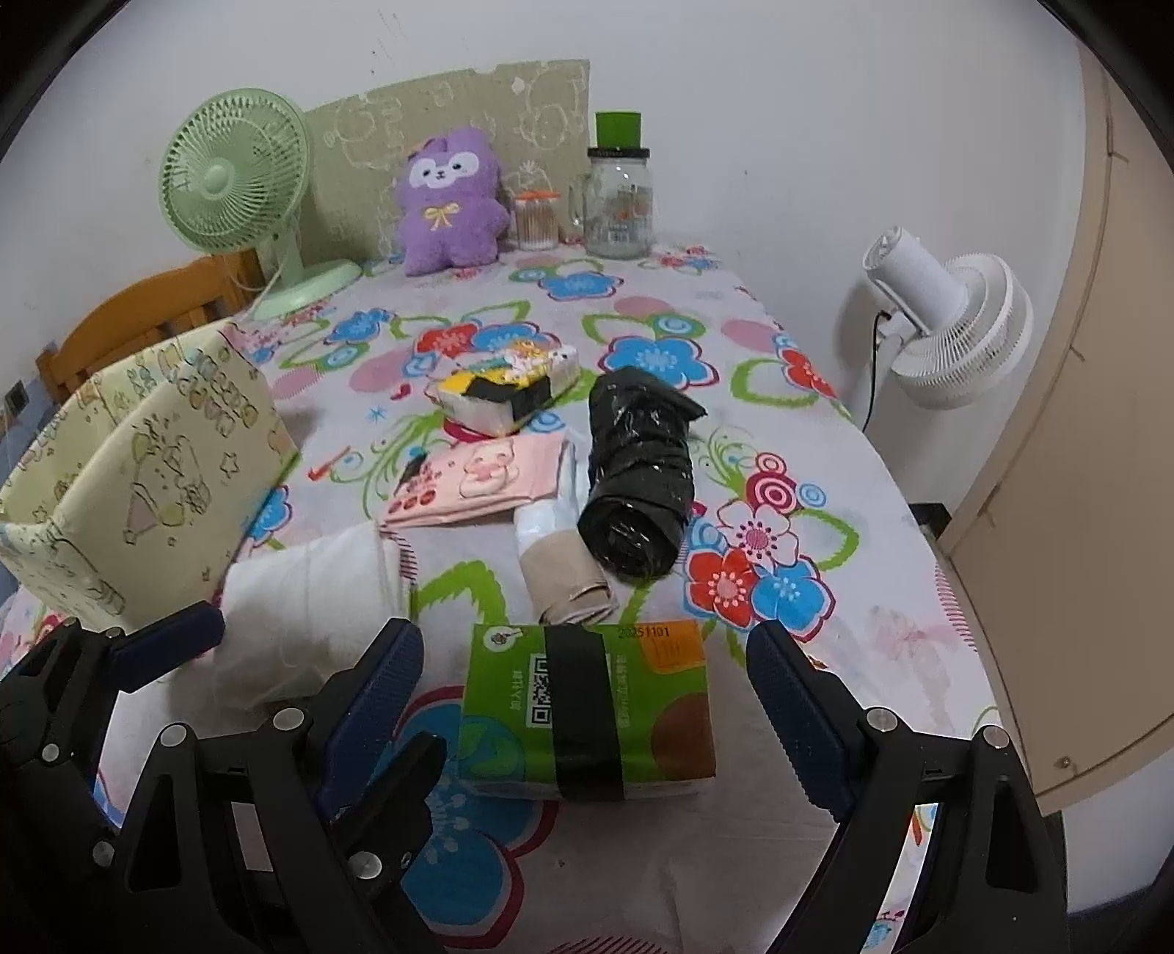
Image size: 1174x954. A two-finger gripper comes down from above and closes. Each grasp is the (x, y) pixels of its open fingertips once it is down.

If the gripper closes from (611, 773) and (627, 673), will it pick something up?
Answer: No

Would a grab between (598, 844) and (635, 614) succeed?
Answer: Yes

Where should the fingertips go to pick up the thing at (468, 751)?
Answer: [[586, 622], [588, 836]]

